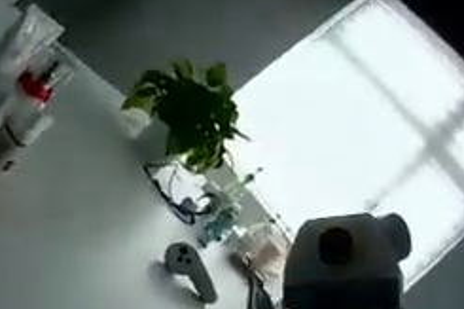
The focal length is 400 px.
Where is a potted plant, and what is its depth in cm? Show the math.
Pixel: (197, 112)
Edge pixels: (158, 70), (226, 144)
Size in pixels = √((226 - 158)² + (144 - 70)²) = 100 px
Physical size ≈ 31.5 cm
Depth = focal length × physical size / size in pixels = 400 × 31.5 / 100 = 126.0 cm
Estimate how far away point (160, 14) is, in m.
2.827
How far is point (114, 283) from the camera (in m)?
0.493
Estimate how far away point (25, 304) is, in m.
0.312
